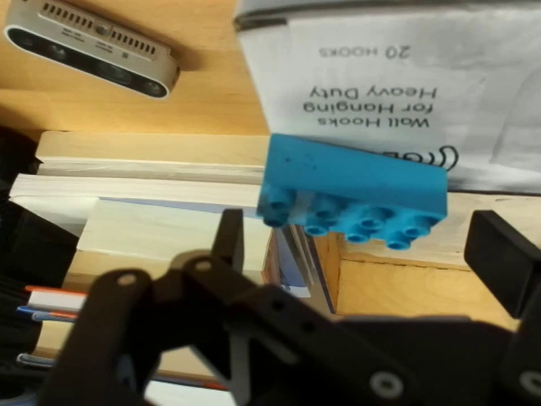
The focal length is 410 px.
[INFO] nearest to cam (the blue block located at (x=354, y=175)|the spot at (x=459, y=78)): The spot at (x=459, y=78)
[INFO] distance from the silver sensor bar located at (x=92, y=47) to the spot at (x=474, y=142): 19.1 centimetres
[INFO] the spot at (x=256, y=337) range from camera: 9.0 centimetres
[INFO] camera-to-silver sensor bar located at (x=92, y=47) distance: 21.9 centimetres
